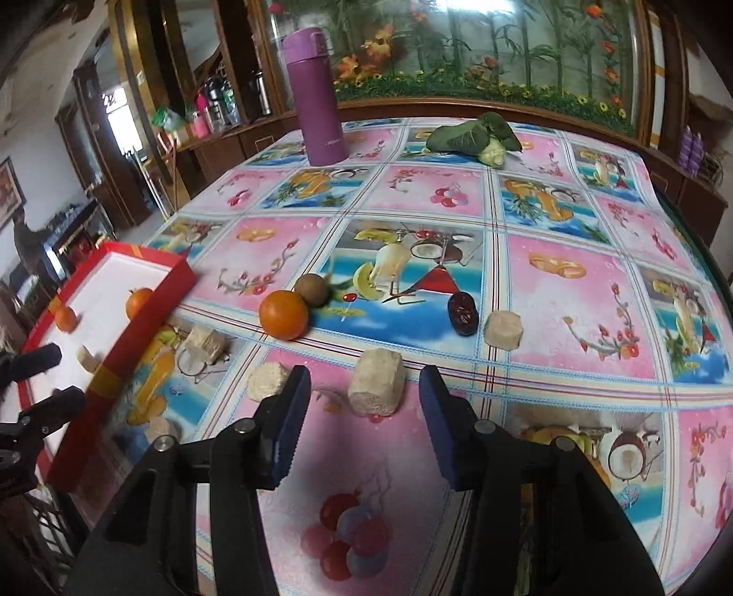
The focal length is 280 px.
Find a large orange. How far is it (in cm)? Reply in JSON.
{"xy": [283, 311], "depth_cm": 16.6}
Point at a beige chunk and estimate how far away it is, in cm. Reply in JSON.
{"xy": [378, 383], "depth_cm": 12.7}
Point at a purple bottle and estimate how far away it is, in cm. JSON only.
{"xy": [314, 77], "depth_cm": 29.6}
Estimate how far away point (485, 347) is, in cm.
15.5
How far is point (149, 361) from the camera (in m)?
0.184
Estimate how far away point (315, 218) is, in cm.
28.1
